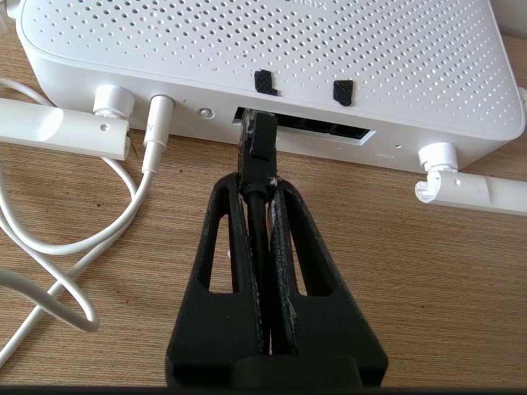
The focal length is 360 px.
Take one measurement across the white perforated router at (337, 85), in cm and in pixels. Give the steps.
Real size ≈ 18.0 cm
Edges: (40, 85), (516, 85)
Size in pixels = 516 − 40 = 476 px
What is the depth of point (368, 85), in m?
0.13
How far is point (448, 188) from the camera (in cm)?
13.1
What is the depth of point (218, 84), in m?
0.12
